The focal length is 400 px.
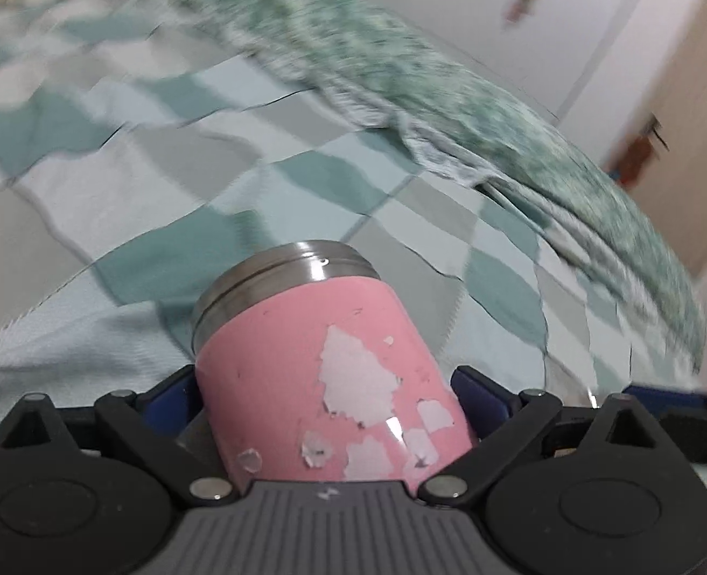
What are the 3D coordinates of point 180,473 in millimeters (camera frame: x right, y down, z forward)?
(-31, 35, 63)

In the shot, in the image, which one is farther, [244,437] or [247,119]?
[247,119]

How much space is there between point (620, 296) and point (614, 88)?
135.5 centimetres

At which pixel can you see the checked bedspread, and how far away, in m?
(117, 139), 0.243 m

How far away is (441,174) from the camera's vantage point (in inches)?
21.32

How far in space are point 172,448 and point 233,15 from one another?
0.784 meters

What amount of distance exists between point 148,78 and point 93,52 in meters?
0.087

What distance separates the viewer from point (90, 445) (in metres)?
0.079

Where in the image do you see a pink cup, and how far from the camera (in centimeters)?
(327, 376), 9.5 centimeters

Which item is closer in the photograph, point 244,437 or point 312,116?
point 244,437

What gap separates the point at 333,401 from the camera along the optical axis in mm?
91

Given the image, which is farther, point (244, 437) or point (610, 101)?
point (610, 101)

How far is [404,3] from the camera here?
4.737 ft

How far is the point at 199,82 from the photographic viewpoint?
0.392 m

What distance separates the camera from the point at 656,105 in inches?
51.03

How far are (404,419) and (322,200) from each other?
247 millimetres

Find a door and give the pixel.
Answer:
[698, 128]

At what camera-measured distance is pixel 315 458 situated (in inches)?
3.36

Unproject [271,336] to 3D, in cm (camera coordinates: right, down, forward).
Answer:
(-2.1, 1.3, 10.2)

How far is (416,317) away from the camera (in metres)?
0.261
